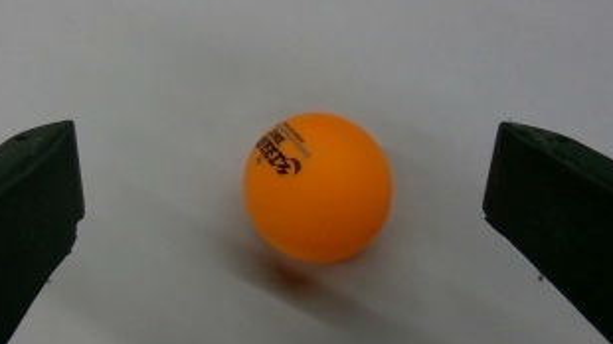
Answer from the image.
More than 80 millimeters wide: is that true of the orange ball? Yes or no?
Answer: No.
